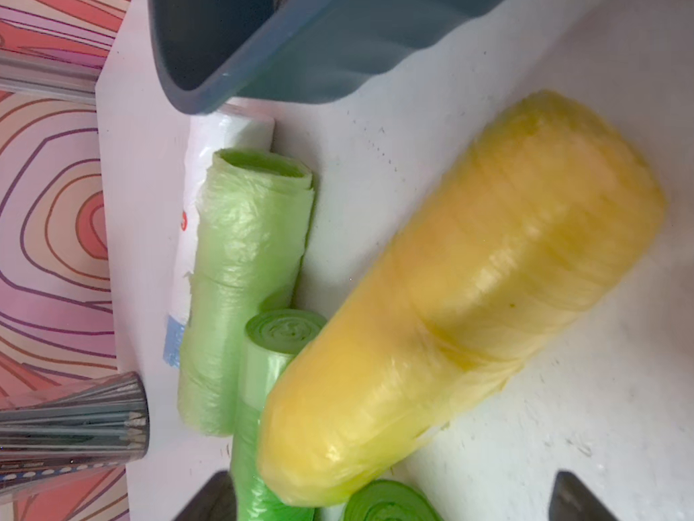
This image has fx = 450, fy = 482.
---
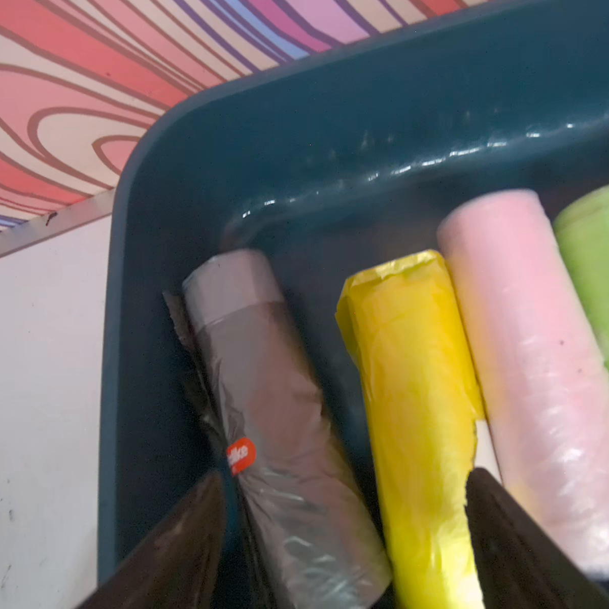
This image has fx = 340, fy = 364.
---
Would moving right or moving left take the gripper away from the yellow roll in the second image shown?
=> Left
